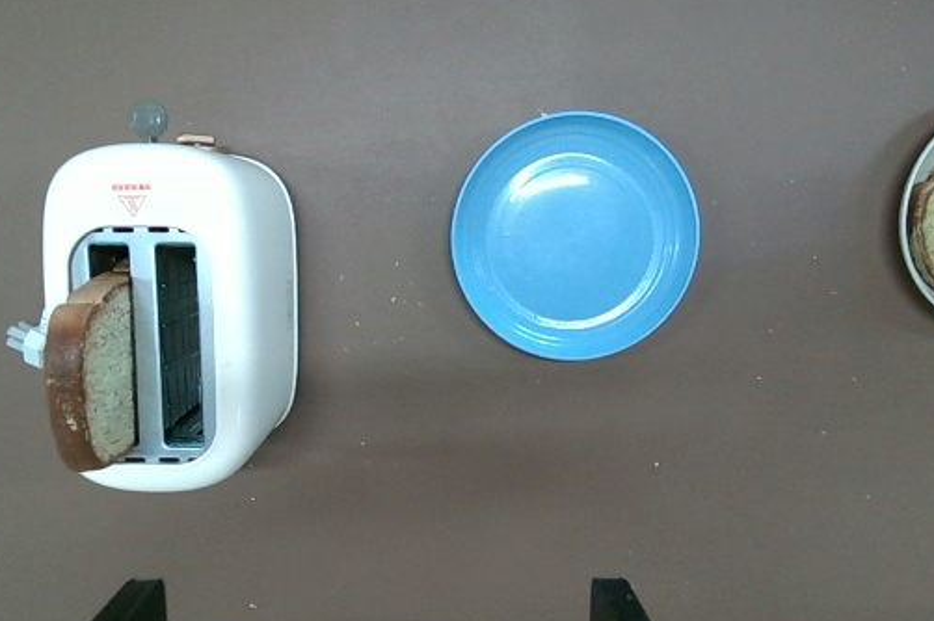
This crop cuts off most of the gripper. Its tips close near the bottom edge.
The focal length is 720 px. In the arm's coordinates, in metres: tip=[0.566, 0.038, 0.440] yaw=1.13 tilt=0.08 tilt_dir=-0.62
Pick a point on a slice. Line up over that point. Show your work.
Slice: pixel (92, 350)
Where the gripper would land: (422, 308)
Offset right in the picture ≈ -0.175 m
Offset up in the picture ≈ 0.012 m (measured parallel to the ground, though from here the point appears below the landing spot)
Picture right, in the arm's axes = (cos(yaw), sin(yaw)) = (cos(1.13), sin(1.13)) = (0.427, 0.904)
Picture up, in the arm's axes = (-sin(yaw), cos(yaw)) = (-0.904, 0.427)
Move = offset right × picture right + offset up × picture up = -0.175 × (0.427, 0.904) + 0.012 × (-0.904, 0.427) = (-0.086, -0.153) m
New position = tip + move = (0.566, 0.038) + (-0.086, -0.153) = (0.480, -0.115) m
Distance to move = √((-0.086)² + (-0.153)²) = 0.176 m
Lined up already (within 0.02 m)? 0.176 ≥ 0.02, so no
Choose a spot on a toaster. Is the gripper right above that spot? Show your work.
Toaster: pixel (200, 220)
Where the gripper would land: (422, 308)
Offset right in the picture ≈ -0.131 m
Offset up in the picture ≈ 0.080 m
Picture right, in the arm's axes = (cos(yaw), sin(yaw)) = (cos(1.13), sin(1.13)) = (0.427, 0.904)
Picture up, in the arm's axes = (-sin(yaw), cos(yaw)) = (-0.904, 0.427)
Move = offset right × picture right + offset up × picture up = -0.131 × (0.427, 0.904) + 0.080 × (-0.904, 0.427) = (-0.128, -0.084) m
New position = tip + move = (0.566, 0.038) + (-0.128, -0.084) = (0.438, -0.046) m
Distance to move = √((-0.128)² + (-0.084)²) = 0.153 m
Lined up (within 0.02 m)? 0.153 ≥ 0.02, so no
